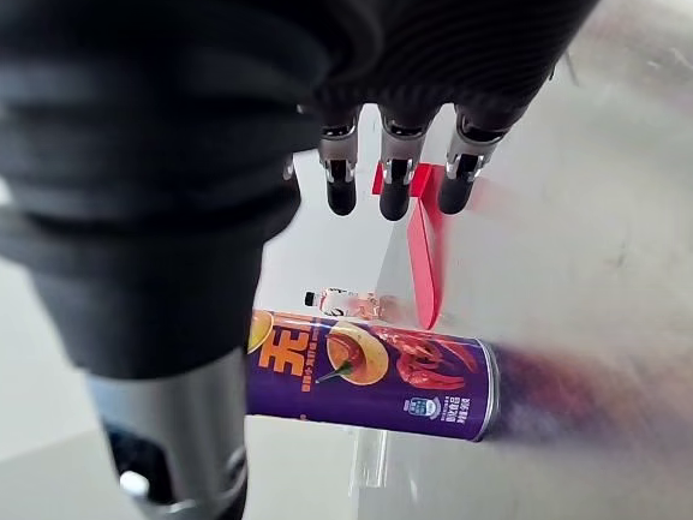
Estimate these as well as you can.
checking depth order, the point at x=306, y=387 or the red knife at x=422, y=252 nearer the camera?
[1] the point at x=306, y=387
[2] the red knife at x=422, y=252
1

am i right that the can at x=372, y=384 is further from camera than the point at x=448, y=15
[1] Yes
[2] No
1

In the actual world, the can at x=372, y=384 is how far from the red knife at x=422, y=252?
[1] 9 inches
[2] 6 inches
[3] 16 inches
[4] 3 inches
1

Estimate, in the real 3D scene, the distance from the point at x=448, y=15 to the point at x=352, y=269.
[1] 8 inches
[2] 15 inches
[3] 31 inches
3

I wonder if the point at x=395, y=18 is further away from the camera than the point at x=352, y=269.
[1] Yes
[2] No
2

